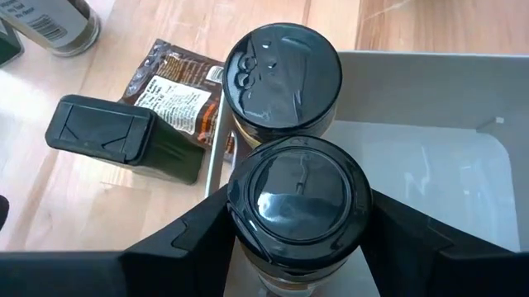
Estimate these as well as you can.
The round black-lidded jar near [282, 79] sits 9.5 centimetres from the camera.
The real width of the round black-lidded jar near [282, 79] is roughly 4.2 centimetres.
